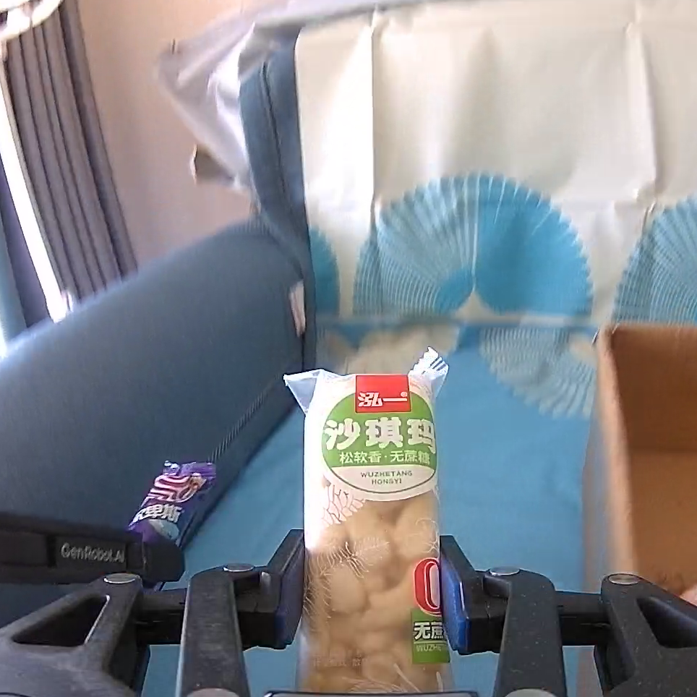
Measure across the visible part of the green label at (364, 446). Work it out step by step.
Real size ≈ 2.9 cm
Opposite edges: (322, 448), (435, 443)
Apparent size = √((435 - 322)² + (448 - 443)²) = 113 px
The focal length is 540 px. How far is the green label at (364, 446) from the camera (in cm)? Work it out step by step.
Distance from the camera = focal length × real size / apparent size = 540 × 2.9 / 113 = 13.9 cm
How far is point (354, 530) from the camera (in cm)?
12.5
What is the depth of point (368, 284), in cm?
59.3
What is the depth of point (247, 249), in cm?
56.7
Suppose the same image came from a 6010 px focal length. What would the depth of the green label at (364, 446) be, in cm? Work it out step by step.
Distance from the camera = focal length × real size / apparent size = 6010 × 2.9 / 113 = 154.2 cm
